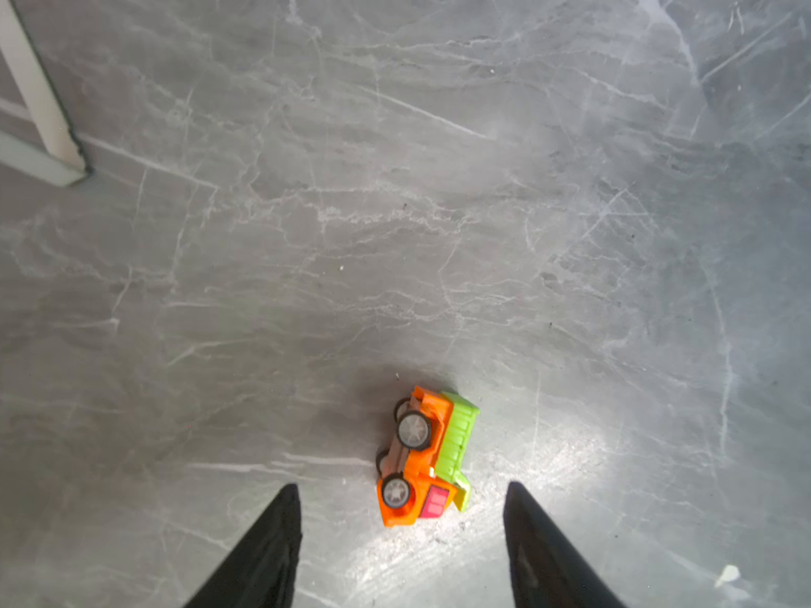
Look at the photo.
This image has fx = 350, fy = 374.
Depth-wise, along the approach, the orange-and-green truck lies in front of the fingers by 0.03 meters.
